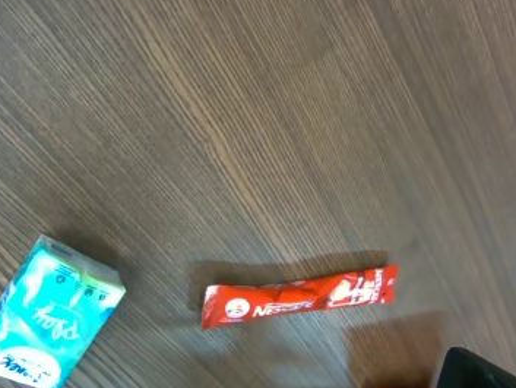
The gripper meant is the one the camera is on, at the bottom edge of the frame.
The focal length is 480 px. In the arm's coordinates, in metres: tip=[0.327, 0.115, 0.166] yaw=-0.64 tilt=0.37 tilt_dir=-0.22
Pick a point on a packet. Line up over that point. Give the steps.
Packet: pixel (63, 293)
Spot straight below the gripper: (89, 174)
Offset right in the picture ≈ -0.019 m
Offset up in the picture ≈ -0.055 m
Picture right, in the arm's axes = (cos(yaw), sin(yaw)) = (cos(-0.64), sin(-0.64)) = (0.802, -0.597)
Picture up, in the arm's axes = (-sin(yaw), cos(yaw)) = (0.597, 0.802)
Move = offset right · picture right + offset up · picture up = -0.019 · (0.802, -0.597) + (-0.055) · (0.597, 0.802) = (-0.048, -0.033) m
Goal = tip + move = (0.327, 0.115) + (-0.048, -0.033) = (0.279, 0.082) m
Distance to move = √((-0.048)² + (-0.033)²) = 0.058 m
Already lined up (within 0.02 m)? 0.058 ≥ 0.02, so no
